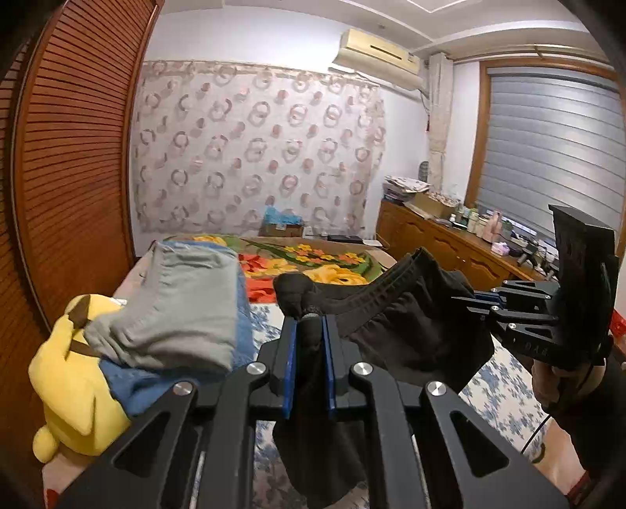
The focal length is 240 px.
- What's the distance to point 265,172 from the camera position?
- Around 191.1 cm.
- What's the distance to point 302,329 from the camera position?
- Around 11.0 cm.
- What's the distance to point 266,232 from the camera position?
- Around 194.8 cm.
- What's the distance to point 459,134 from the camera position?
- Around 168.7 cm.
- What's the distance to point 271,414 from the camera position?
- Around 6.1 cm.
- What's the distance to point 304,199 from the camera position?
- Around 210.5 cm.
